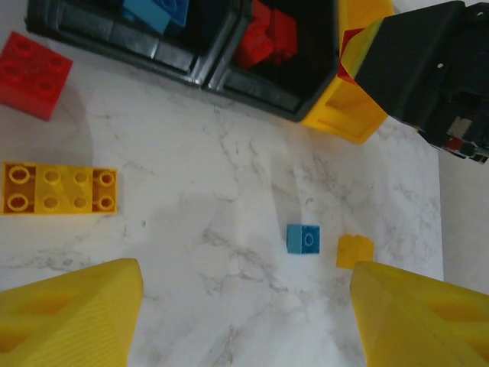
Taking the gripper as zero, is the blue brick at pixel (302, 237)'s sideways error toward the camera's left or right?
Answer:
Right
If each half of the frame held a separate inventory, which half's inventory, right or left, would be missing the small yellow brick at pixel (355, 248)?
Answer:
Left
